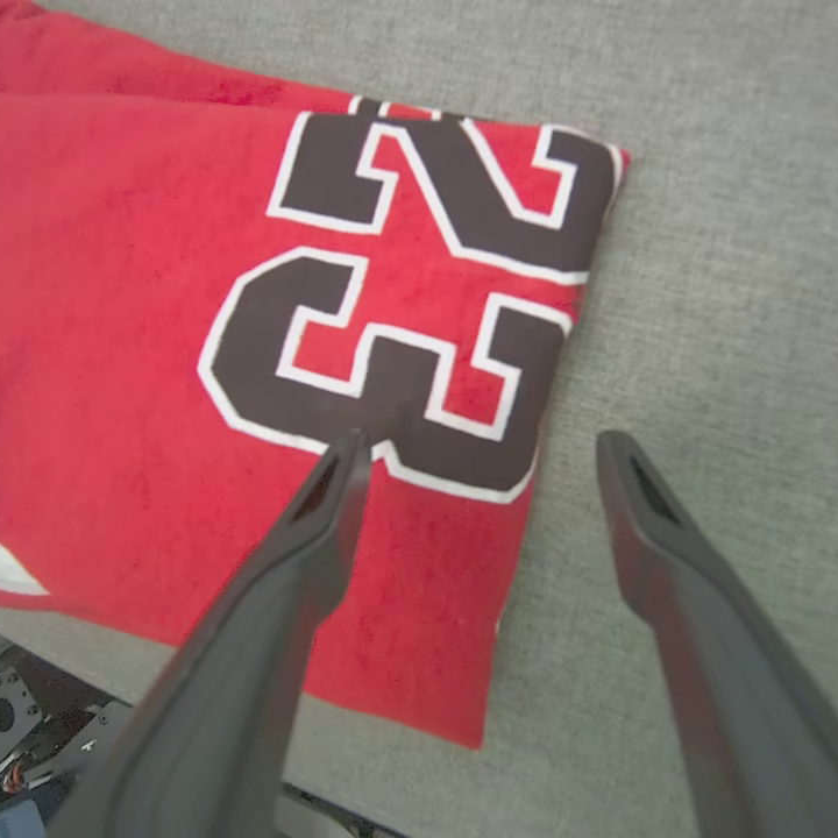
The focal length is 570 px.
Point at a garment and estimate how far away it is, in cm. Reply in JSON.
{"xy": [82, 348], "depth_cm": 14.3}
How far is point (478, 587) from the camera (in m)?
0.139
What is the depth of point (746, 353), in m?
0.134
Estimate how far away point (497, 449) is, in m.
0.125
